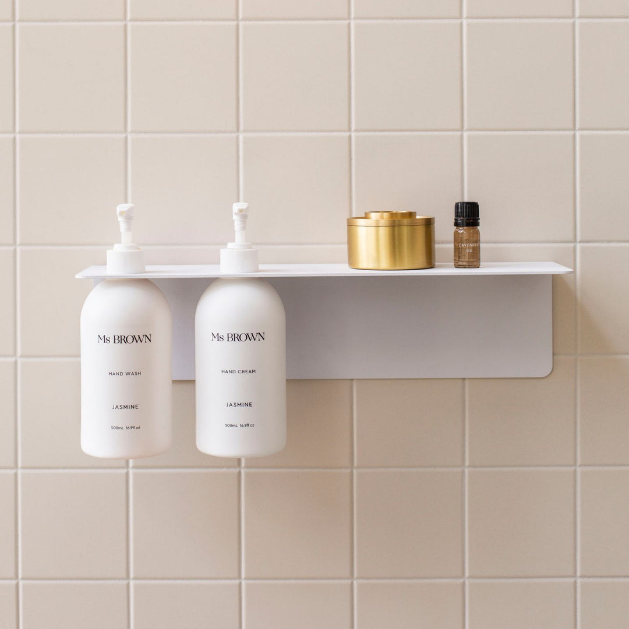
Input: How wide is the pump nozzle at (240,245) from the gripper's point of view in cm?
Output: 3.0
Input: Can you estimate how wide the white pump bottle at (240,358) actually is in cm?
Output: 7.5
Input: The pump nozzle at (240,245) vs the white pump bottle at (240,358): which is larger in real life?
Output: white pump bottle
